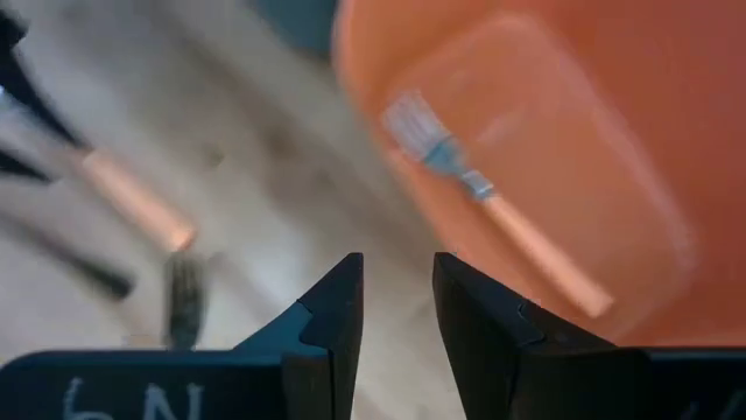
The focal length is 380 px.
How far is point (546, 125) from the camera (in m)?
0.276
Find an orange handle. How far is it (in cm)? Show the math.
Pixel: (576, 285)
Edge pixels: (485, 201), (604, 311)
Size in the image = sqrt((604 - 485)**2 + (311 - 201)**2) = 162 px
Physical size ~ 11.1 cm
Distance = focal length * physical size / size in the image = 380 * 11.1 / 162 = 26.0 cm
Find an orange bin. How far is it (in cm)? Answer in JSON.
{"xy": [584, 91], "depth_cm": 27.8}
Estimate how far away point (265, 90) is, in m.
0.276
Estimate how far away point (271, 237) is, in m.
0.269
